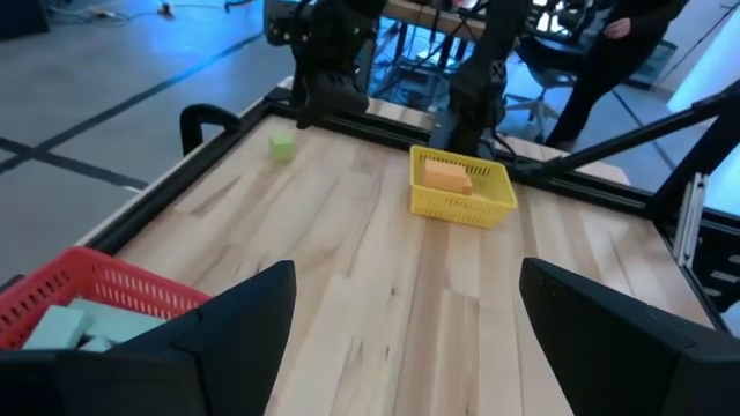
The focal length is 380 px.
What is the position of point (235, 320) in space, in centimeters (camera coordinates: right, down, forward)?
(-2.6, 2.1, 7.0)

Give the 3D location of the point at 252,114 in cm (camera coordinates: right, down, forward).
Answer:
(-21.1, -16.8, 64.9)

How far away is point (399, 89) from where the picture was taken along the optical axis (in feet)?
9.049

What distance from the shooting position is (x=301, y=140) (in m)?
0.647

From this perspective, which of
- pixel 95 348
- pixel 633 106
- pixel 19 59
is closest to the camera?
pixel 95 348

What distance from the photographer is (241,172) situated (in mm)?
547

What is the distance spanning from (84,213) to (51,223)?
109mm

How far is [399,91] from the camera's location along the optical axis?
8.936ft

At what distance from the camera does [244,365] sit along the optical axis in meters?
0.075

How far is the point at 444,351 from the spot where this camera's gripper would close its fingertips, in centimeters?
31.0

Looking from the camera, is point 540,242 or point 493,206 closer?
point 493,206

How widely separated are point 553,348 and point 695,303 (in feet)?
1.958

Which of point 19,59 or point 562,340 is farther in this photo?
point 19,59

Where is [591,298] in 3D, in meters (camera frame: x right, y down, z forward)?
(0.045, 0.018, 0.077)

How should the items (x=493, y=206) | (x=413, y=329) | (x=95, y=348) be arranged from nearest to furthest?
(x=95, y=348), (x=413, y=329), (x=493, y=206)

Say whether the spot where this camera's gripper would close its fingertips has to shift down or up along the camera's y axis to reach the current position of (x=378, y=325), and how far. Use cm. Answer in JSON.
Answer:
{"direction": "down", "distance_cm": 10.1}

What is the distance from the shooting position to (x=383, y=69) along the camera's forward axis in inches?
109.26

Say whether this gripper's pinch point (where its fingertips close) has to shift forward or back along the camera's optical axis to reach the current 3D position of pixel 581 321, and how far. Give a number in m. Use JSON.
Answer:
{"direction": "back", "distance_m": 0.030}

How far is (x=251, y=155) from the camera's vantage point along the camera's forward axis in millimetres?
585

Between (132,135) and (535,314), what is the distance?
228.4cm

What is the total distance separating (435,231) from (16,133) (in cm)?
221.3

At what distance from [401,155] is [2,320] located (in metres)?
0.541

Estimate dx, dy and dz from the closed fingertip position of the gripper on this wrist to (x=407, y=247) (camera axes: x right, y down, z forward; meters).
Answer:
(0.034, 0.028, 0.384)

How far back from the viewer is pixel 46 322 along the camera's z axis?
300mm

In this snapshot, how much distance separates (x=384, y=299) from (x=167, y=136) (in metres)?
1.977

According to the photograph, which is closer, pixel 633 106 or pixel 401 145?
pixel 401 145

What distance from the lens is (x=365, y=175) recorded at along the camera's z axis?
604 millimetres
